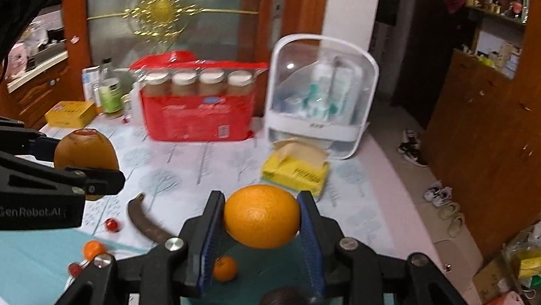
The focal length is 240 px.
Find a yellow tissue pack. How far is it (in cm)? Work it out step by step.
Pixel: (298, 165)
Edges: (270, 155), (327, 175)
Apparent size = sqrt((327 - 270)**2 + (175 - 155)**2) = 60 px
Actual size ~ 12.9 cm
Depth = focal length * actual size / apparent size = 240 * 12.9 / 60 = 51.6 cm
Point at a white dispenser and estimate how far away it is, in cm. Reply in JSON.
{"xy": [322, 81], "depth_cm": 59.9}
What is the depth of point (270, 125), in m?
0.587
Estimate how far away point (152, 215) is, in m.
0.415
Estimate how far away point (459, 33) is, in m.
1.748
